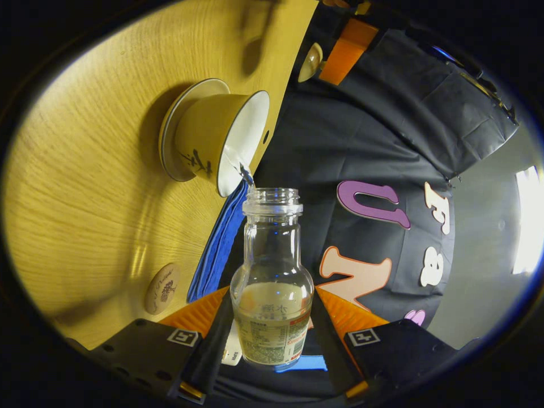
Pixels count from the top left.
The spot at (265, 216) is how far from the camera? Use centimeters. 10.5
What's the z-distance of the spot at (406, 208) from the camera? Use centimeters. 77.1
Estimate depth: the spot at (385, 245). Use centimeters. 64.0
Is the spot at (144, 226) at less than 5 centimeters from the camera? no
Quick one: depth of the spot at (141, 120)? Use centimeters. 8.7
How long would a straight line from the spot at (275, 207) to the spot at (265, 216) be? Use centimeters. 0.8
